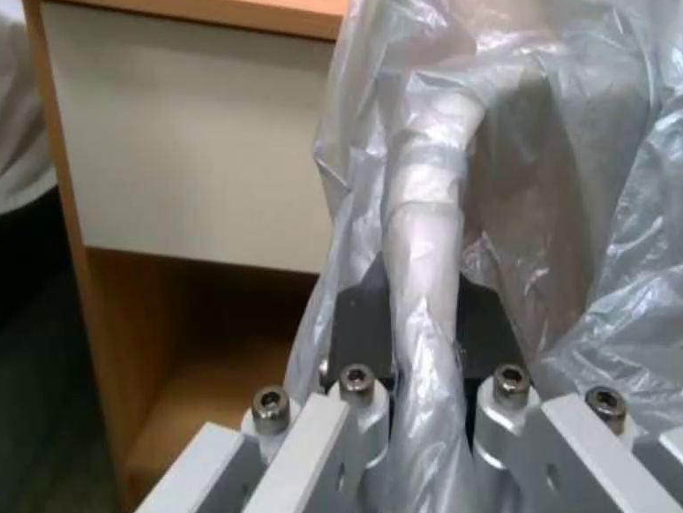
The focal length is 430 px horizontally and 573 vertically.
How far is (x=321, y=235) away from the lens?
0.36 metres

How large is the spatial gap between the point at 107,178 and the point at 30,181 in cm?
10.2

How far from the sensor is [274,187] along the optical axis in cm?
34.4

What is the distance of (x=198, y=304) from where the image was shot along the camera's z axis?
2.167 feet

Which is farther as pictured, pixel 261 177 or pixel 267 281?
pixel 267 281

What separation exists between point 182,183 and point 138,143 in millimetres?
37

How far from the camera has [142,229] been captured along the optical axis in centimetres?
36.5

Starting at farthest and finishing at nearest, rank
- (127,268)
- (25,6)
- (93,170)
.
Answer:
(127,268) → (93,170) → (25,6)

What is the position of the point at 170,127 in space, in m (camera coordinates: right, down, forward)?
(-0.127, -0.072, 0.332)

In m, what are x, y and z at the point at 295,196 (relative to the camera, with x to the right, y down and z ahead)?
(-0.036, -0.036, 0.346)

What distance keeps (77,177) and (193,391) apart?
0.28 meters

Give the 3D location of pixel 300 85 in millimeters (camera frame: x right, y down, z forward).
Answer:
(-29, -92, 314)

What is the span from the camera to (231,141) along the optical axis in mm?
333

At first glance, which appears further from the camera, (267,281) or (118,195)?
(267,281)

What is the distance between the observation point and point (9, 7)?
1.212 ft

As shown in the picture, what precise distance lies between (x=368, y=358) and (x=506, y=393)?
3.2cm

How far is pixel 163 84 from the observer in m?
0.32

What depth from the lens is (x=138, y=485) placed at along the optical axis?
0.49 metres

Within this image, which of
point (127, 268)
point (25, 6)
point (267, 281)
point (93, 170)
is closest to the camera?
point (25, 6)

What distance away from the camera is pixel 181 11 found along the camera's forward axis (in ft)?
0.95

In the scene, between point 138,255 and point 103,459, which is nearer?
point 138,255

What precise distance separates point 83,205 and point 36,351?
23.6 cm

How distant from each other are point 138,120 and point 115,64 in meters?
0.03
